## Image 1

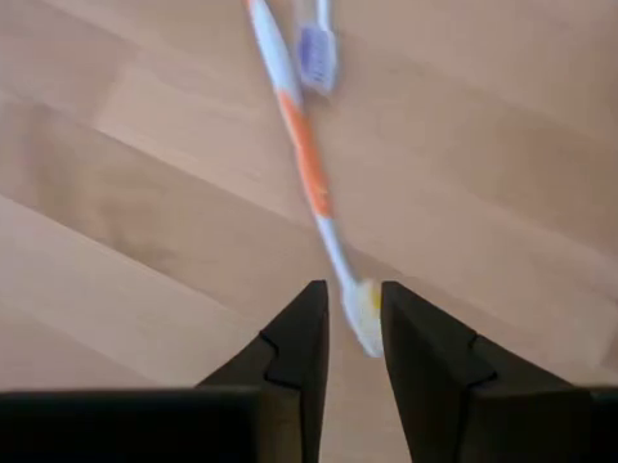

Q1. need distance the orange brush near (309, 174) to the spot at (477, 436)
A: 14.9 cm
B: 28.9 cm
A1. A

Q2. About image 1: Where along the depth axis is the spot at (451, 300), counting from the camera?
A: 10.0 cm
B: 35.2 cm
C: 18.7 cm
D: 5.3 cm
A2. C

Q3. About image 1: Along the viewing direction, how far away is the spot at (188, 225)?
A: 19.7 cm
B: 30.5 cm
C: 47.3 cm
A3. A

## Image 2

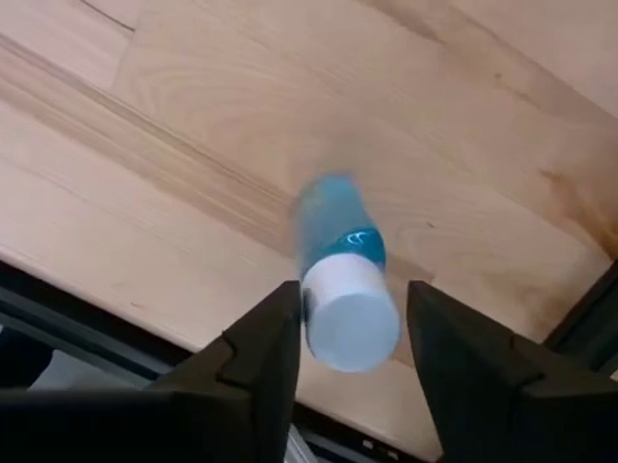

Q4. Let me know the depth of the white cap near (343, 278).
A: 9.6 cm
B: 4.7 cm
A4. A

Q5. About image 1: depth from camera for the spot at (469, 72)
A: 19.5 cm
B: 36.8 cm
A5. A

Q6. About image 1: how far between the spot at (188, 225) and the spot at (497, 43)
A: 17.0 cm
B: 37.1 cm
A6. A

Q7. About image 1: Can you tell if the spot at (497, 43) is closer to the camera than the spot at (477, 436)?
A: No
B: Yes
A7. A

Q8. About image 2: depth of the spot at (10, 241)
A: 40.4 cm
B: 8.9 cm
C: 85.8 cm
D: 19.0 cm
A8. D

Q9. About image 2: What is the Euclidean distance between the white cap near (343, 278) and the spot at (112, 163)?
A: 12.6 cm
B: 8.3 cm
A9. A

